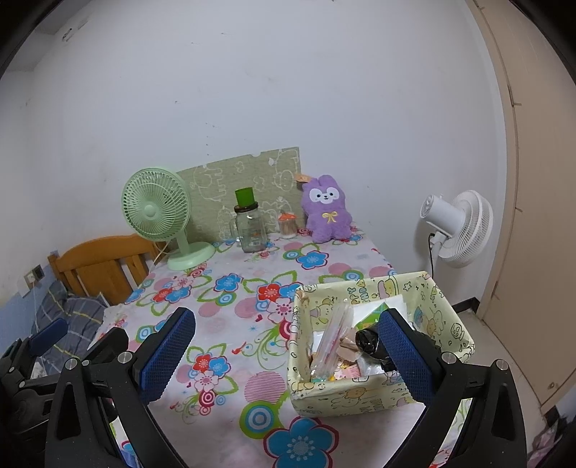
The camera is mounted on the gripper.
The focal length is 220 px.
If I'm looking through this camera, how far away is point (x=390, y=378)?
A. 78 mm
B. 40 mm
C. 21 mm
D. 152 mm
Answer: D. 152 mm
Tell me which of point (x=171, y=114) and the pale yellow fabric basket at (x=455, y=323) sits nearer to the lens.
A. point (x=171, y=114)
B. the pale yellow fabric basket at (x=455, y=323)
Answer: B. the pale yellow fabric basket at (x=455, y=323)
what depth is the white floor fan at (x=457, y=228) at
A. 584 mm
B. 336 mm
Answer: A. 584 mm
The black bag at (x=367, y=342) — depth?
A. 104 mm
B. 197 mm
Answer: B. 197 mm
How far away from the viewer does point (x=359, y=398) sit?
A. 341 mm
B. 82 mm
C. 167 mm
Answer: C. 167 mm
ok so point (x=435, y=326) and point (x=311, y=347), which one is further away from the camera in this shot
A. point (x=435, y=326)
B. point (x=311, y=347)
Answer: B. point (x=311, y=347)
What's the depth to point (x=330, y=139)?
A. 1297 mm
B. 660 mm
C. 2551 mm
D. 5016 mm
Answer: B. 660 mm
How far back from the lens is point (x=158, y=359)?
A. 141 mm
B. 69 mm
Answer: B. 69 mm
